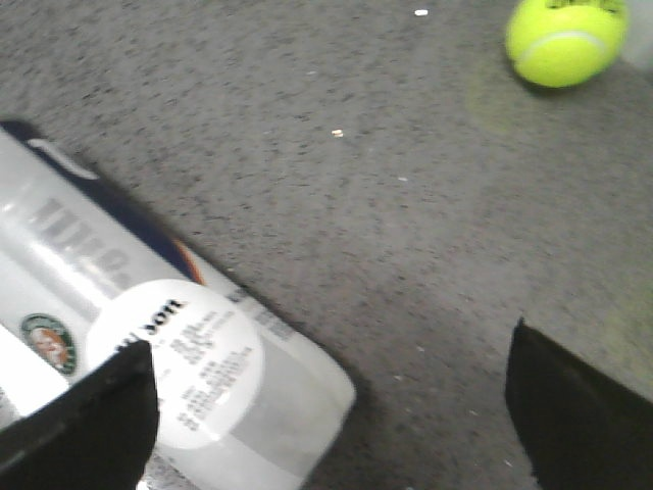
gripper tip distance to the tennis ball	27.2 centimeters
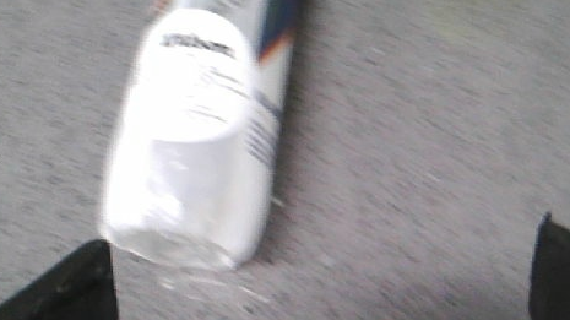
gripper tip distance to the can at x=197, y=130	15.8 centimeters
